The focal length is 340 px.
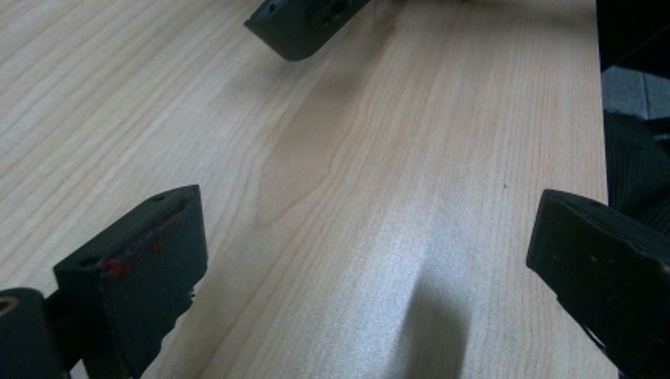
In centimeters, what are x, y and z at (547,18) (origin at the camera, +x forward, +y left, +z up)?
(21.3, -13.3, 10.8)

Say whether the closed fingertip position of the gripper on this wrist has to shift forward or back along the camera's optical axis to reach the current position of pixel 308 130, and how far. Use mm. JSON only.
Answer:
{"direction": "forward", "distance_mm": 25}

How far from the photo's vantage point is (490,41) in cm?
19.1

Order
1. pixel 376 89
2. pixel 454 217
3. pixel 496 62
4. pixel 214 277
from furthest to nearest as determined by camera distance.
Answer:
pixel 496 62 → pixel 376 89 → pixel 454 217 → pixel 214 277

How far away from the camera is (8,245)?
99 mm

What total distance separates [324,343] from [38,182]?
0.342 feet

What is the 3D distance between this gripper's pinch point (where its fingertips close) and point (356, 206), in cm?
1.2

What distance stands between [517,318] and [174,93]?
0.495ft

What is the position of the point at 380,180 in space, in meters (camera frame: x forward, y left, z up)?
(0.132, -0.017, 0.003)

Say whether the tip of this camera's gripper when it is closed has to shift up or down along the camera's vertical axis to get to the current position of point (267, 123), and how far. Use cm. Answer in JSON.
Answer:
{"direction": "up", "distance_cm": 3.4}

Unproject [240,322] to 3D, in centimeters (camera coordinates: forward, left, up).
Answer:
(9.9, 2.7, -3.9)

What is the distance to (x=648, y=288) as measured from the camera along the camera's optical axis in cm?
6.0

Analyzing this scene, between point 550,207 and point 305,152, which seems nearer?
point 550,207

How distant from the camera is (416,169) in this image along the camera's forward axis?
0.14 meters

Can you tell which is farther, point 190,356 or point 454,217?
point 454,217

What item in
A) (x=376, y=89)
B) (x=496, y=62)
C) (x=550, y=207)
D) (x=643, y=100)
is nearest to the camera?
(x=550, y=207)

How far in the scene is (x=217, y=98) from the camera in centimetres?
13.9

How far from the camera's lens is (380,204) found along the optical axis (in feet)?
0.42

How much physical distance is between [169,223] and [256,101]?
85 millimetres

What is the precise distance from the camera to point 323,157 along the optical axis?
13.3 cm

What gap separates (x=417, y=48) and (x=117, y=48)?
5.49 inches

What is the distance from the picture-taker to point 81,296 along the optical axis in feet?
0.17

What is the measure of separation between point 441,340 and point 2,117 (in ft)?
0.54

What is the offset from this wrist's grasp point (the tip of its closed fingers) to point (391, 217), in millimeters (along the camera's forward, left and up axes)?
(12, -11, -2)

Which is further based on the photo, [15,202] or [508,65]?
[508,65]

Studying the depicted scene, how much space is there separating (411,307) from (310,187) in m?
0.05

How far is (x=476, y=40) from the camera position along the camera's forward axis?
0.19 m
